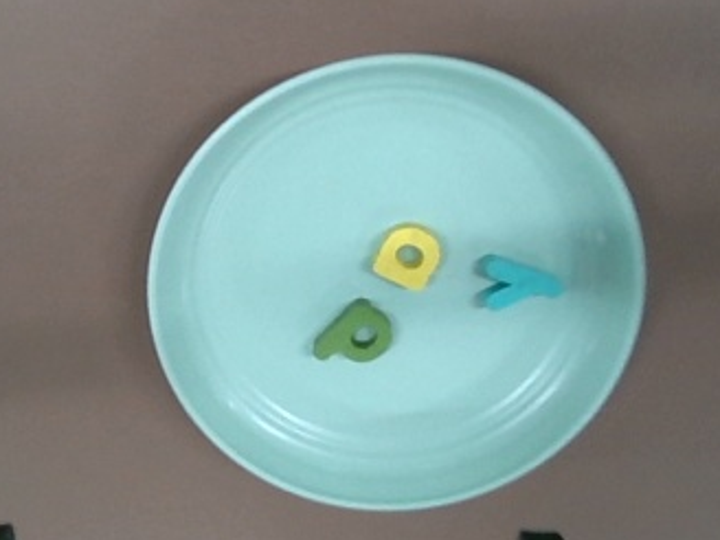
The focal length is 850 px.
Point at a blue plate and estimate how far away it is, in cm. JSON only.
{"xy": [361, 148], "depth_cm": 34.0}
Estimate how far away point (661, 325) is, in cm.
37.5
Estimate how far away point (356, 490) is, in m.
0.380
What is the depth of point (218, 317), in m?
0.363
